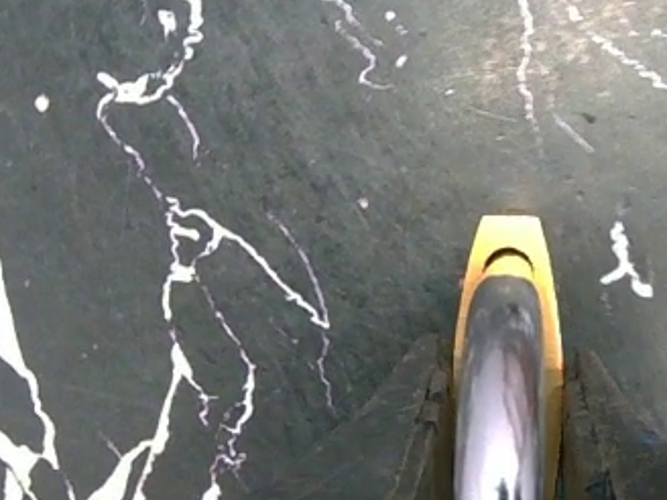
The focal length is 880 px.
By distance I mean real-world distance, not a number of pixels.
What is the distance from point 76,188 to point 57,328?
0.099 ft

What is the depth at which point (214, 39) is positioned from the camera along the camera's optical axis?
187 mm

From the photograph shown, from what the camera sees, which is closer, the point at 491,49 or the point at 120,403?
the point at 491,49

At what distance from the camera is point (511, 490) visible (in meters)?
0.098

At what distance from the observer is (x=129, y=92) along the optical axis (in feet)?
0.633

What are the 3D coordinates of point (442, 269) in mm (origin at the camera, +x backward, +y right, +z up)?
(-179, 23, -4)

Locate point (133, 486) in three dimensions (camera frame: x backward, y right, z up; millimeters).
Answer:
(-201, -41, -51)

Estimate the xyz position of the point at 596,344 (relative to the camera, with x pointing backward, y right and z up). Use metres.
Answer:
(-0.172, 0.053, -0.019)

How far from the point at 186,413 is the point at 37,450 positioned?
1.36 inches

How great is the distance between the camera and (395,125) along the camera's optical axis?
0.179 metres

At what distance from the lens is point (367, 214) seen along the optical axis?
0.182m

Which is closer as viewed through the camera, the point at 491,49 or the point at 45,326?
the point at 491,49

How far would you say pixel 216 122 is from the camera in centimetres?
18.9

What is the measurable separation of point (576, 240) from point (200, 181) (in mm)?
78

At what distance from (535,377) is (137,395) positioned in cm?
10.8

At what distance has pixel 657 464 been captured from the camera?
8.8cm

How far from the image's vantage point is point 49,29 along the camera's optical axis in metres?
0.196

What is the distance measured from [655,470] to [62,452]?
0.150m

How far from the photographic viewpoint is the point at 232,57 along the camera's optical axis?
18.7 centimetres

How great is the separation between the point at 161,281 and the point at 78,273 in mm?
18

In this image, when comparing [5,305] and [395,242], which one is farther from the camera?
[5,305]
